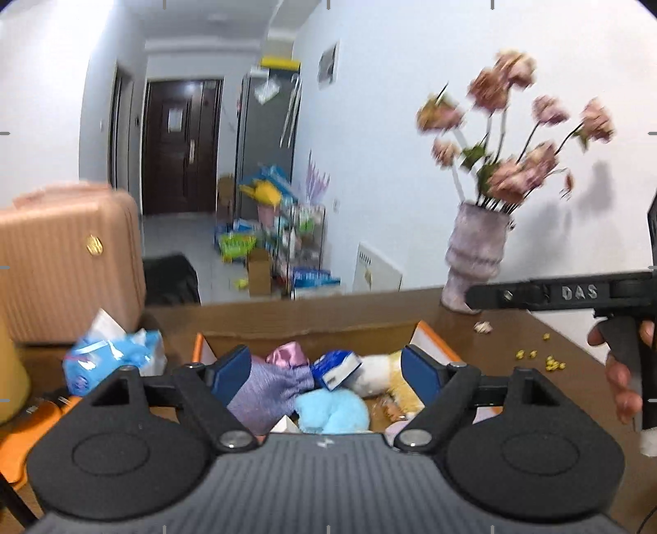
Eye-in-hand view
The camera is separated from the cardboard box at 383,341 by four hundred fifty-two millimetres.
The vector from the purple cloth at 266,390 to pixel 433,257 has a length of nine hundred thirty-two millimetres.
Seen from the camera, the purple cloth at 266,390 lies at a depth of three hundred sixteen millimetres.
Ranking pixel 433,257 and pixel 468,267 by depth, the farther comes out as pixel 433,257.
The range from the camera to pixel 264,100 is two thousand five hundred forty-six millimetres.
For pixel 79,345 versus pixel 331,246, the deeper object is pixel 331,246.
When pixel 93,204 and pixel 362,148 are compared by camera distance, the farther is pixel 362,148.
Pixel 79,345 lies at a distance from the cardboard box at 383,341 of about four hundred forty-five millimetres.
